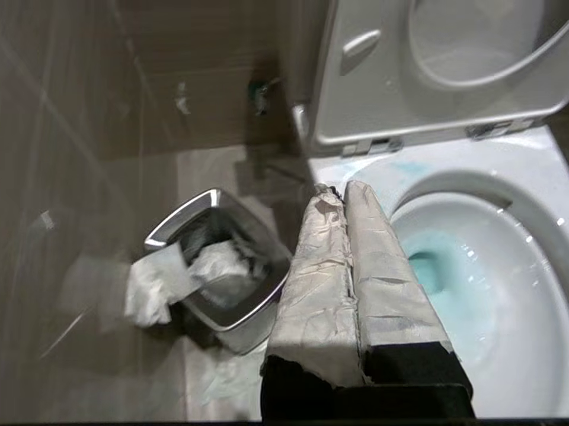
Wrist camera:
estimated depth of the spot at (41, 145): 39 centimeters
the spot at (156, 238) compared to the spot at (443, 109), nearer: the spot at (443, 109)
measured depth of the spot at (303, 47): 47 centimeters
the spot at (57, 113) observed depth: 43 centimeters
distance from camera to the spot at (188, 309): 64 centimeters
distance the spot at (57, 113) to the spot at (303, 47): 29 centimeters
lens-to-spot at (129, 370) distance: 53 centimeters
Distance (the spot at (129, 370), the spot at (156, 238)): 21 centimeters
